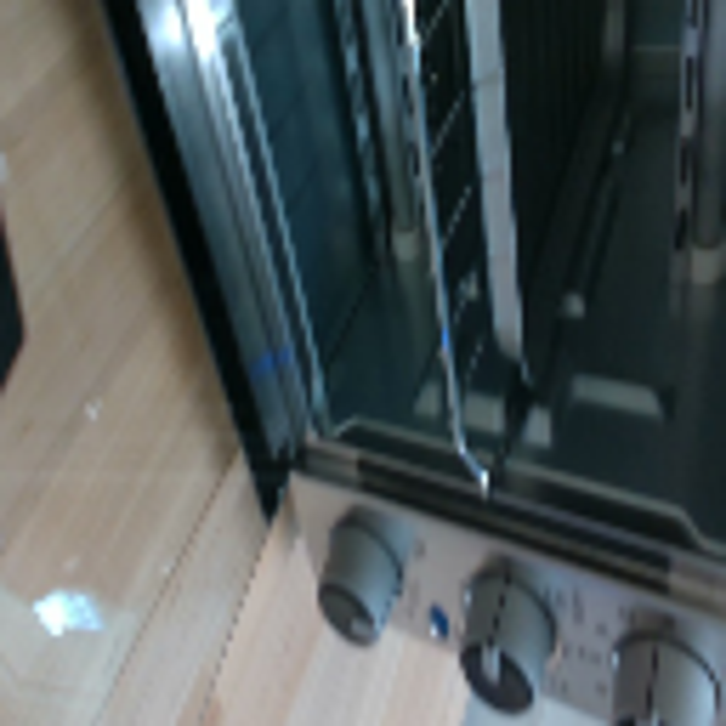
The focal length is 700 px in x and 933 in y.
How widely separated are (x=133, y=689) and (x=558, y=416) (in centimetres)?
17.6

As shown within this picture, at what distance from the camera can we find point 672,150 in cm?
34.4

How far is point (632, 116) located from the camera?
0.362m

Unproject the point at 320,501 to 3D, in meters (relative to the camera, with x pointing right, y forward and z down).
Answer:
(-0.019, 0.301, 0.045)

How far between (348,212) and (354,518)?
0.105 m

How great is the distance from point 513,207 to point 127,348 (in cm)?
13.5

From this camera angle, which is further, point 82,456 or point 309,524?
point 309,524

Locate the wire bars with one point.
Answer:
[450, 172]

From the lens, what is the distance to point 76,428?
224 millimetres

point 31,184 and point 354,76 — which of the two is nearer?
point 31,184

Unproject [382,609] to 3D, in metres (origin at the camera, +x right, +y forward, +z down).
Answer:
(0.008, 0.290, 0.077)

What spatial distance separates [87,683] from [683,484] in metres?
0.211

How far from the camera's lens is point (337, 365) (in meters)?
0.311

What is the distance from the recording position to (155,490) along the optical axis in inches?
10.17

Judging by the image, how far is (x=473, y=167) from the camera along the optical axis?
0.228 meters

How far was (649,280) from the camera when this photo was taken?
302 mm

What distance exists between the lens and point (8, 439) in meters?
0.203
